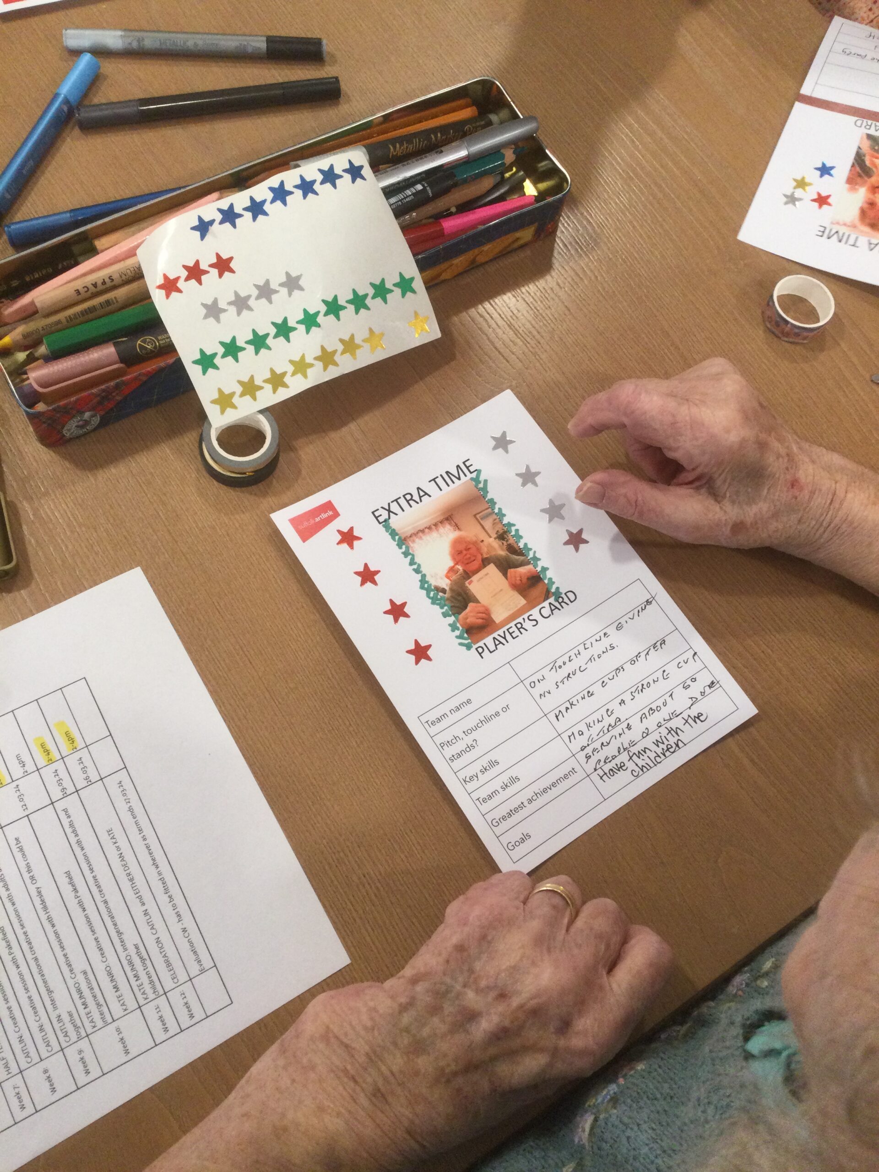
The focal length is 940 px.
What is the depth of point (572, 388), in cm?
50.6
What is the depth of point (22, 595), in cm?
45.1
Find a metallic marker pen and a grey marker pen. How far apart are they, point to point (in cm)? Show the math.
Metallic marker pen: at (208, 103), depth ≈ 51.5 cm
Grey marker pen: at (195, 45), depth ≈ 52.0 cm
Offset in the image plane ≈ 3.6 cm
Depth offset = 52.0 − 51.5 = 0.5 cm
Total distance = √(offset in the image plane² + depth offset²) = √(3.6² + 0.5²) = 3.6 cm
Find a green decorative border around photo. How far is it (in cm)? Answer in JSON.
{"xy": [427, 582], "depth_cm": 47.0}
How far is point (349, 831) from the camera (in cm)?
44.0
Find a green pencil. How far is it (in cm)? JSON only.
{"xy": [99, 331], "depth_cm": 44.6}
